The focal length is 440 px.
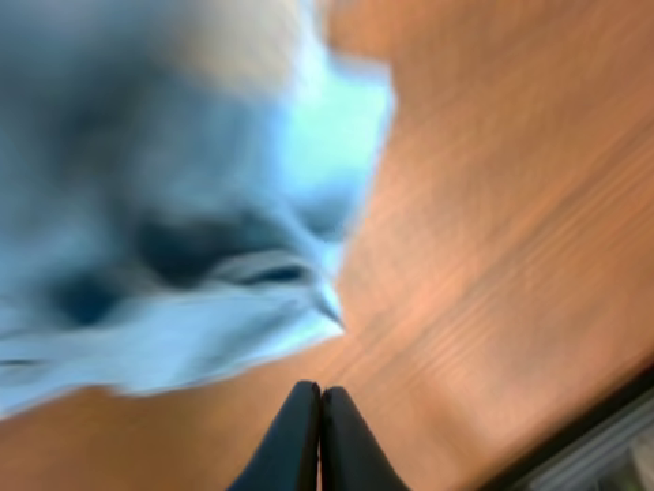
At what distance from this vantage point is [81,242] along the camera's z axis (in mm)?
153

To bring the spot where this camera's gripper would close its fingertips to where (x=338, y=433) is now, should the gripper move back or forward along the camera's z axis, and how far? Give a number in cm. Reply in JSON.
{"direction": "back", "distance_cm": 2.6}

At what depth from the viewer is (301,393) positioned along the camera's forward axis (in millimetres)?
86

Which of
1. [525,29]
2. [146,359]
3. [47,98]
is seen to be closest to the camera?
[47,98]

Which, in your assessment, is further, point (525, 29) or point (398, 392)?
point (398, 392)

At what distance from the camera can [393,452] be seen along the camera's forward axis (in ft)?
0.940

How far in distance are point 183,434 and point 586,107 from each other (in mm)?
242

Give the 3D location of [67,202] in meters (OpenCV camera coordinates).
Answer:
(-0.086, -0.014, 0.145)

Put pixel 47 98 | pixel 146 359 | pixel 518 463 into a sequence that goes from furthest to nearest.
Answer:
pixel 518 463
pixel 146 359
pixel 47 98

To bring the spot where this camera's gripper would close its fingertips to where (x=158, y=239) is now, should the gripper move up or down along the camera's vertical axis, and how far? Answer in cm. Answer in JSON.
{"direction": "up", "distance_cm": 3.6}

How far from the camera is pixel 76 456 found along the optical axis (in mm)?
205

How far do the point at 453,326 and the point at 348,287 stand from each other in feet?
0.243

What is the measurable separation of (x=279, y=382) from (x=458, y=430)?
14.7cm

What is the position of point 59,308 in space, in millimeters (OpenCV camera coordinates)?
(-100, 24, 163)

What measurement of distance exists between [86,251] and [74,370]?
2.27 inches

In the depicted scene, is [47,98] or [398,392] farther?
[398,392]

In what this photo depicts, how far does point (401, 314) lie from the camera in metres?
0.223

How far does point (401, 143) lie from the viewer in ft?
0.569

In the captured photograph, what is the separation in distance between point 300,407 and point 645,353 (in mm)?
347

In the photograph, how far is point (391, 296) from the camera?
0.214 meters

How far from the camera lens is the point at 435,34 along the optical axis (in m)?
0.155

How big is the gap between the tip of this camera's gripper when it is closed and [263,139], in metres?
0.095

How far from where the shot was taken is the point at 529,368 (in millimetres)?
286

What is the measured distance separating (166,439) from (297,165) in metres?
0.153

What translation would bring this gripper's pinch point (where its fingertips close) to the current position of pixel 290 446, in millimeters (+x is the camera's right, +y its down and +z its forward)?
(-4, -4, -30)

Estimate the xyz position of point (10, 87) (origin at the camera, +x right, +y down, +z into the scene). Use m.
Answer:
(-0.091, -0.045, 0.125)

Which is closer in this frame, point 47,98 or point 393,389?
point 47,98
